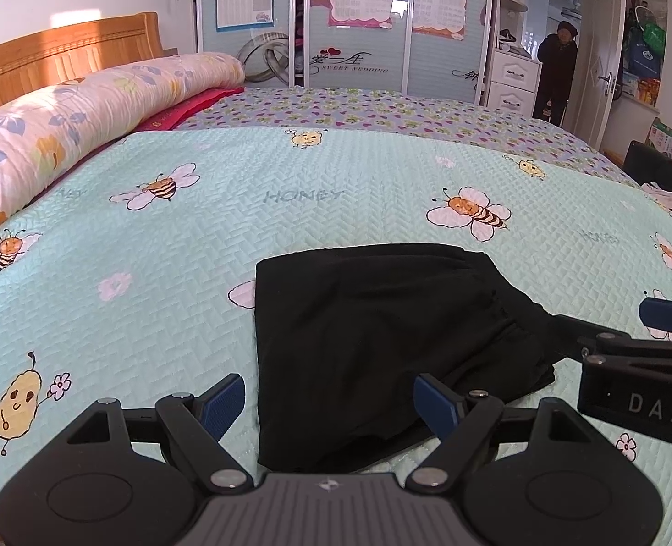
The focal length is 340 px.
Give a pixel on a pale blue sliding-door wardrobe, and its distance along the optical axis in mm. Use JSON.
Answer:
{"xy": [357, 40], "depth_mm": 1896}

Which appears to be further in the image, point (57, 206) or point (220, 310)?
point (57, 206)

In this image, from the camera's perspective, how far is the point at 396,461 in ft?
0.75

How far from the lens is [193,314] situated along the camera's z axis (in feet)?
1.12

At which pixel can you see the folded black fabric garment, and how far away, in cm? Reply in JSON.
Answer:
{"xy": [380, 343], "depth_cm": 27.8}

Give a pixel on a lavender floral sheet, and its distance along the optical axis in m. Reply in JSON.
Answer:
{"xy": [380, 113], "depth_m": 1.034}

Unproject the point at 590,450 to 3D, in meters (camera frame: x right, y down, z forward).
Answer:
(0.060, 0.040, 0.054)

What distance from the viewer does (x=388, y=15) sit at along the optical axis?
1.76m

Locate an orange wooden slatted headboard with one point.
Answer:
[59, 63]

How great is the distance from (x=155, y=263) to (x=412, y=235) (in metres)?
0.35

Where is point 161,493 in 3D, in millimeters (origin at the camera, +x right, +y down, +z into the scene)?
(-33, 41, 48)

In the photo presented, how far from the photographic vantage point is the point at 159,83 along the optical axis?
0.85 meters

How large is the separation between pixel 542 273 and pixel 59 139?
0.93 meters

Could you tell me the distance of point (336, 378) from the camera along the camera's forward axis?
253mm

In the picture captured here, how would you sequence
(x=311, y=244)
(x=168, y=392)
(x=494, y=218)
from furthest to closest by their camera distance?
1. (x=494, y=218)
2. (x=311, y=244)
3. (x=168, y=392)

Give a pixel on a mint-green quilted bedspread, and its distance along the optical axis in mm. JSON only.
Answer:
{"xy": [334, 205], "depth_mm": 529}

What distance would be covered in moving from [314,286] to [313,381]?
10.3cm

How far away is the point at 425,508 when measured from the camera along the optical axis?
4.8cm

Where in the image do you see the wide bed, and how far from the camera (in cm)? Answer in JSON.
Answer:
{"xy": [105, 269], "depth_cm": 39.4}

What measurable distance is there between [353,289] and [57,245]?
19.46 inches

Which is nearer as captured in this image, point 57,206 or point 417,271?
point 417,271

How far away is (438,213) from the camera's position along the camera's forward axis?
521 mm

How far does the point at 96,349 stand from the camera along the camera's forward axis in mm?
294
